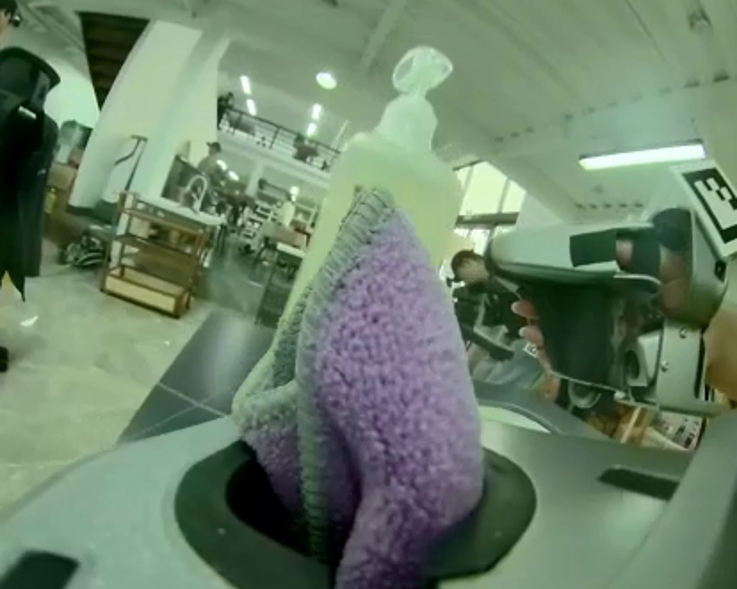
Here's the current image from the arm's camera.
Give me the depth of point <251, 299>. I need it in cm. I'd estimate 260.9 cm.
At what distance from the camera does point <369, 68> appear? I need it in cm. I'd say 219.5 cm.
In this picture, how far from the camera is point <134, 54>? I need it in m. 1.605 m, roughly.
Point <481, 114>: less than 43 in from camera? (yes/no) No.
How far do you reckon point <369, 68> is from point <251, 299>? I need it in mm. About 2687 mm, straight-line.
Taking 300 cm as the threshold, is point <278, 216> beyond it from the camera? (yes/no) Yes.
